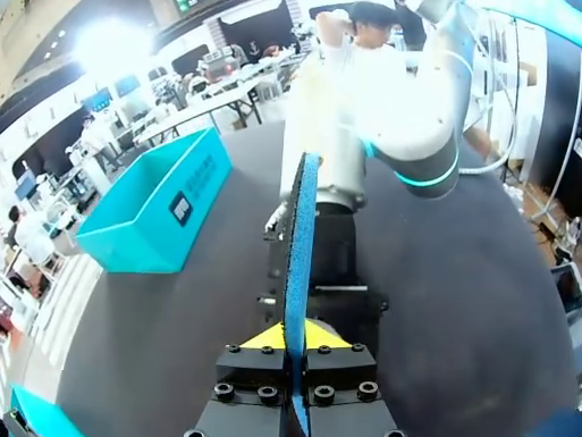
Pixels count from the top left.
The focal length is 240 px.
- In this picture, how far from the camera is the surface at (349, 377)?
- Around 7.0 centimeters.
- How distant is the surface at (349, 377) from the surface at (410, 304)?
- ~23.7 centimeters
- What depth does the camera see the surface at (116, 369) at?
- Roughly 28.0 centimeters from the viewpoint.
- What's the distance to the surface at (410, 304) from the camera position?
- Somewhere near 26.2 centimeters.
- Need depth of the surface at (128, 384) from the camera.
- Roughly 25.7 centimeters from the viewpoint.
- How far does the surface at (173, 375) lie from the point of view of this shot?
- It's roughly 26.4 centimeters from the lens.
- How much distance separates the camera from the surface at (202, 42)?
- It's 450.3 centimeters away.
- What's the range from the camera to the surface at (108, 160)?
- It's about 412.0 centimeters away.
